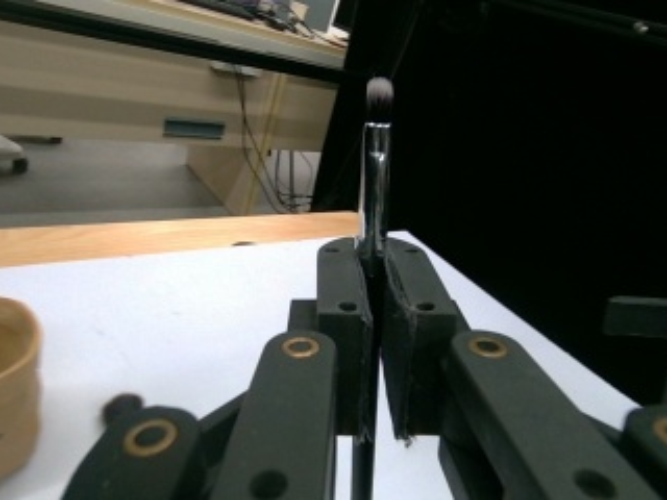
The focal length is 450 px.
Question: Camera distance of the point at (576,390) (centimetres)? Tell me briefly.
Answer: That's 45.6 cm.

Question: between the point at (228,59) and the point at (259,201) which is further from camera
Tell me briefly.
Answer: The point at (259,201) is more distant.

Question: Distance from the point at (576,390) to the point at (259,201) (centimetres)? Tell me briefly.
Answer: Somewhere around 153.2 cm.

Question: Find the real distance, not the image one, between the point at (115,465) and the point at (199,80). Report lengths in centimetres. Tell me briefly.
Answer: Straight line: 154.4 cm.

